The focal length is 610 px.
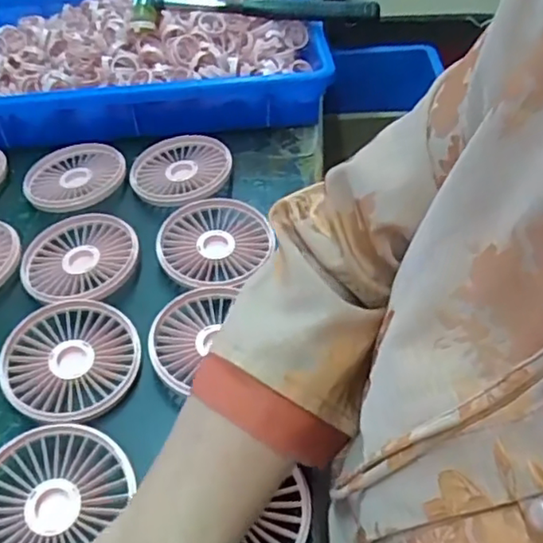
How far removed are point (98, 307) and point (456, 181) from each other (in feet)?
0.880

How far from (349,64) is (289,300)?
746 mm

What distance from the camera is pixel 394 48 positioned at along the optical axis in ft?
3.174

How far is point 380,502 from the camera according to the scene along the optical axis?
24.2cm

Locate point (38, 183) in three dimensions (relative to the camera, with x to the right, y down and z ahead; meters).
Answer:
(-0.201, -0.076, 0.512)

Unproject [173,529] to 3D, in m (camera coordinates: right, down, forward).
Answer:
(-0.040, 0.104, 0.252)

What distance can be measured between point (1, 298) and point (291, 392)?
0.259 metres

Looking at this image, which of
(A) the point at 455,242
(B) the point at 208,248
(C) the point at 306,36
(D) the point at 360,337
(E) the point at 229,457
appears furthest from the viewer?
(C) the point at 306,36

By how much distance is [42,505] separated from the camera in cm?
33.3

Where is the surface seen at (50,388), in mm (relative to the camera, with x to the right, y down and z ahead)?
(-140, 74, 385)

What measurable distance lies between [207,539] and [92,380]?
0.170 metres

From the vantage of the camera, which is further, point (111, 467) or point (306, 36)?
point (306, 36)

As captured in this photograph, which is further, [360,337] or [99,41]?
[99,41]

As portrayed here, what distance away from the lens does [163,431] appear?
1.264 ft

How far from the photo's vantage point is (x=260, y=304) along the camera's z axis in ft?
1.017

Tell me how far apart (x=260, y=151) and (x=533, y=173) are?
1.191 ft

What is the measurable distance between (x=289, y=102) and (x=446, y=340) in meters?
0.357

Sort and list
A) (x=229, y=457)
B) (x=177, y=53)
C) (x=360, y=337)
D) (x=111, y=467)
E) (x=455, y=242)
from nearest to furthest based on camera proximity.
(x=455, y=242) → (x=229, y=457) → (x=360, y=337) → (x=111, y=467) → (x=177, y=53)

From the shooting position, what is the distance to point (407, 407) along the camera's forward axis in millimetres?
245

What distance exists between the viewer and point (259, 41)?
575mm

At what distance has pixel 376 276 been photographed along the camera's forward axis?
31.3 centimetres

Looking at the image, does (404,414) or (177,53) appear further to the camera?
(177,53)

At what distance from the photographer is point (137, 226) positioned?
47.2 cm
